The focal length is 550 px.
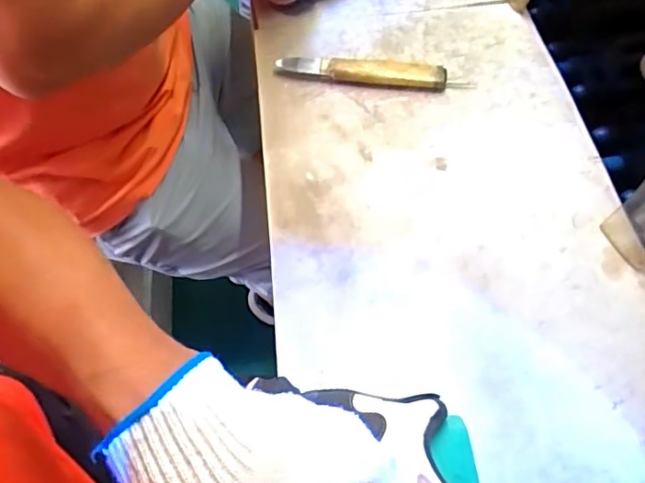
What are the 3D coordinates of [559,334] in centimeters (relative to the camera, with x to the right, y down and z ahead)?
(17.4, 6.8, 40.4)

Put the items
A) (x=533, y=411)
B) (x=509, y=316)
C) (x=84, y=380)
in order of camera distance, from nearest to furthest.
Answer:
(x=84, y=380) < (x=533, y=411) < (x=509, y=316)

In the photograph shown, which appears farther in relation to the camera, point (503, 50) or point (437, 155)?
point (503, 50)

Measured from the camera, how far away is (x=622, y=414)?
37.2 cm

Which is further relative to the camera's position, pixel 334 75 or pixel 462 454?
pixel 334 75

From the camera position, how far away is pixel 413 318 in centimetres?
41.4

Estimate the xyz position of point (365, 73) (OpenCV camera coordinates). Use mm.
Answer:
(42, -165, 541)

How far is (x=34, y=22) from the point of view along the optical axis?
0.376m

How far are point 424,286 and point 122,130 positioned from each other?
0.408m

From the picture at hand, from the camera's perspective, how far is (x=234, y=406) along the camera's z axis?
0.817 ft

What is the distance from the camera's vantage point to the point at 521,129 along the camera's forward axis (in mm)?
508

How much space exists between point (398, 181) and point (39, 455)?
33.1 centimetres

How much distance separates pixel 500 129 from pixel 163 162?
39.0 centimetres

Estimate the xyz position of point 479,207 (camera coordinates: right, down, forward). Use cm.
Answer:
(13.2, -2.8, 46.3)

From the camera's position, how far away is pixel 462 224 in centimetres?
45.6

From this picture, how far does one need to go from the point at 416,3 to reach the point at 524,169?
0.247 meters

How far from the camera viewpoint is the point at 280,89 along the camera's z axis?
0.549 m

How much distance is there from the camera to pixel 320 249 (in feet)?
1.475

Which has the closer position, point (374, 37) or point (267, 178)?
point (267, 178)

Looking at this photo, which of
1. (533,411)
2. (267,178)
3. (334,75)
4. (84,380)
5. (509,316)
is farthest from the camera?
(334,75)

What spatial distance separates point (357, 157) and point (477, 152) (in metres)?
0.107

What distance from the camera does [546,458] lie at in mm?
359

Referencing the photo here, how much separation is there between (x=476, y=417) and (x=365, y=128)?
0.274 meters
